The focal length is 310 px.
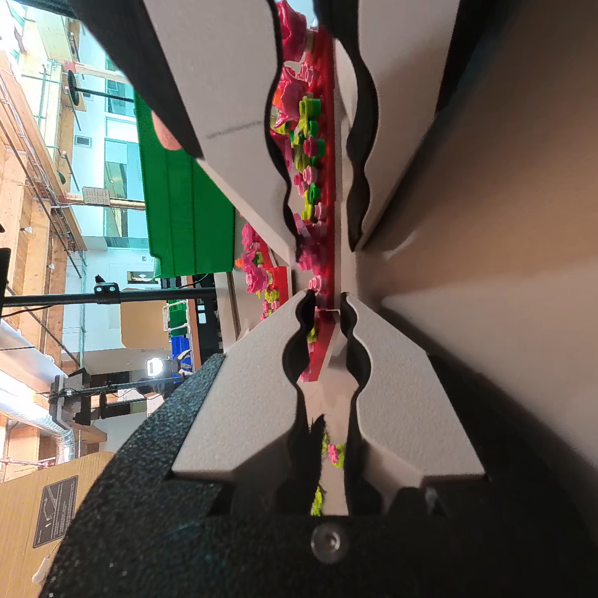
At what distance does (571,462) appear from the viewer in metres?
0.065

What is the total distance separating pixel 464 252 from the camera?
0.095m

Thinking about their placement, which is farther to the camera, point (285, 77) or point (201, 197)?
point (201, 197)

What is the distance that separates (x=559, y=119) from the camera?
71 mm

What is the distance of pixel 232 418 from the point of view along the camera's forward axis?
0.243ft

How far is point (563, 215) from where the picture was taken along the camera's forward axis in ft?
0.228

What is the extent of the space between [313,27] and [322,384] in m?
0.179

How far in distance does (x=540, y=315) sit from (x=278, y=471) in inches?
2.93

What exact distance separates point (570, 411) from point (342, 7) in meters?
0.110

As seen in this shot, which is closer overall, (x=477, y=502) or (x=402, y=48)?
(x=477, y=502)

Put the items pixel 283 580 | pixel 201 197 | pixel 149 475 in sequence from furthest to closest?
pixel 201 197 → pixel 149 475 → pixel 283 580

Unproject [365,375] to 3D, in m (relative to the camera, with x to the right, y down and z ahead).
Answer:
(0.021, 0.025, 0.093)

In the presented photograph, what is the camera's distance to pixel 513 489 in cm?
5.4

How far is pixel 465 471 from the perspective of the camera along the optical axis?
58 millimetres

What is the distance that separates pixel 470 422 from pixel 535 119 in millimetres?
76

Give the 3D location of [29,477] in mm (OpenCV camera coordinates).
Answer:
(-345, 237, 416)

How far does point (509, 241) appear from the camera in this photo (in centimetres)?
8.1

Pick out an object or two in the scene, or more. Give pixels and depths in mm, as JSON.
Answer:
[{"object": "red lego plate", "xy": [329, 180], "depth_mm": 139}, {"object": "desk", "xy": [558, 236], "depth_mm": 70}]
